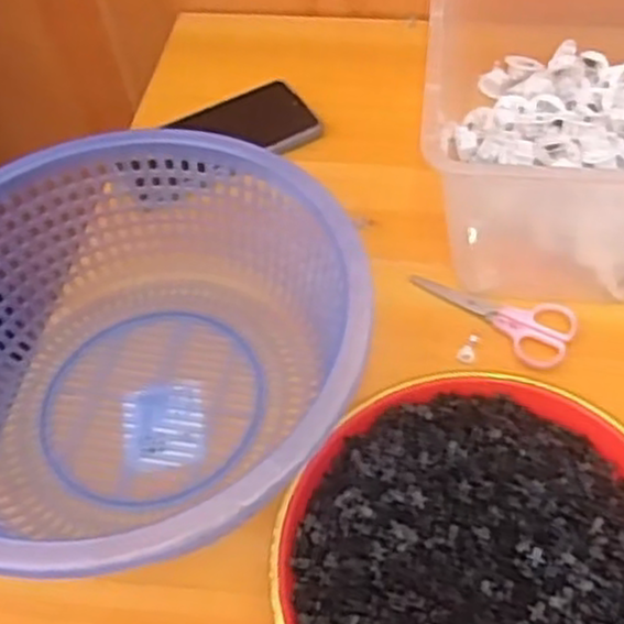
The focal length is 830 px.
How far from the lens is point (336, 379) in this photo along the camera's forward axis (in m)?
0.413

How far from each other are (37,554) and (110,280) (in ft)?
0.803

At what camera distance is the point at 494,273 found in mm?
563

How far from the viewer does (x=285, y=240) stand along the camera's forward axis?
1.735ft

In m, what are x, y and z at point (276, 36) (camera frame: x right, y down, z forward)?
(-0.033, -0.263, 0.781)

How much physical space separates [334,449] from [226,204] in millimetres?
180

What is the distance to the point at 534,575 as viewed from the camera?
0.433m

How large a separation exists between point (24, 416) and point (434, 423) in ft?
0.850

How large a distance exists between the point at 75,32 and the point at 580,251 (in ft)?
1.895

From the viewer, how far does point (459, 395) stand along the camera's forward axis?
0.496m

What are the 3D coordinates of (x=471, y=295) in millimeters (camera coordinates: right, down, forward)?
(110, -11, 562)

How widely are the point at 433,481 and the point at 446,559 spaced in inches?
1.65

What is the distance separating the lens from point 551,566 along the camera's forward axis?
0.434 metres

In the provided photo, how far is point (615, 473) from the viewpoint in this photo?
1.546 feet

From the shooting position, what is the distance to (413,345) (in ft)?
1.776

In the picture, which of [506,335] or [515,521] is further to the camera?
[506,335]

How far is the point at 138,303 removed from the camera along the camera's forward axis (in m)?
0.585

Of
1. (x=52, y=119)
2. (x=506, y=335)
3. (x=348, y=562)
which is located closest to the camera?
(x=348, y=562)

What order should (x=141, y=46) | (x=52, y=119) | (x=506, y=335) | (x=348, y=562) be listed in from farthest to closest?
(x=52, y=119) → (x=141, y=46) → (x=506, y=335) → (x=348, y=562)

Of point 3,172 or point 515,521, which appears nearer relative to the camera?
point 515,521

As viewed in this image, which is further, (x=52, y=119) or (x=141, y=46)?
(x=52, y=119)

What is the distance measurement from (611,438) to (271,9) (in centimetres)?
52.8

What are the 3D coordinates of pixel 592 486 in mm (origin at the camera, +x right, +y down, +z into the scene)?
(156, 97, 456)
